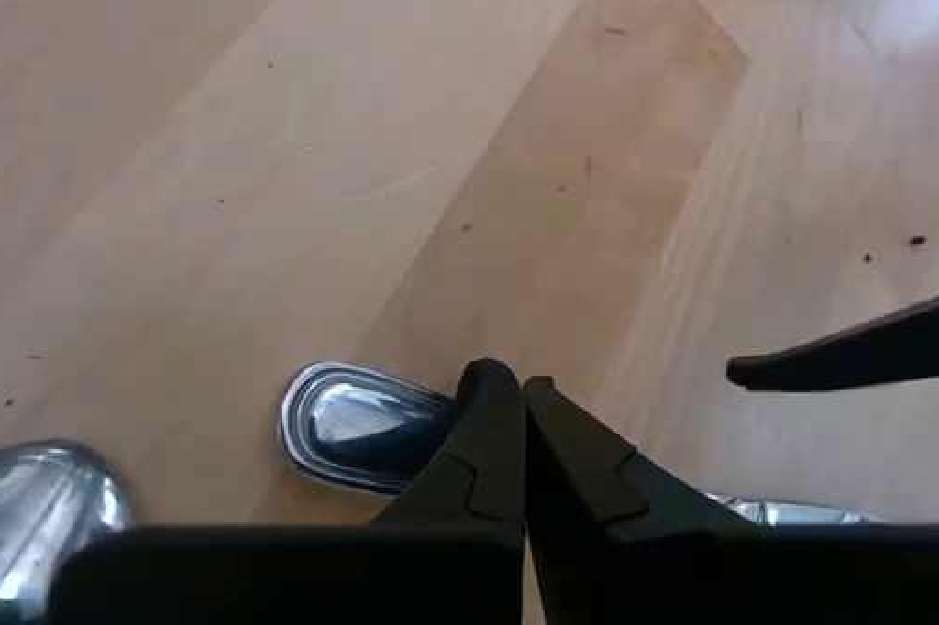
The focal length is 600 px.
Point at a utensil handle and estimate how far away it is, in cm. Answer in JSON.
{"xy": [351, 424], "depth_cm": 8.9}
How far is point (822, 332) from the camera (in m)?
0.15
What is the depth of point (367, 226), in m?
0.09
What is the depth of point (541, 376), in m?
0.11
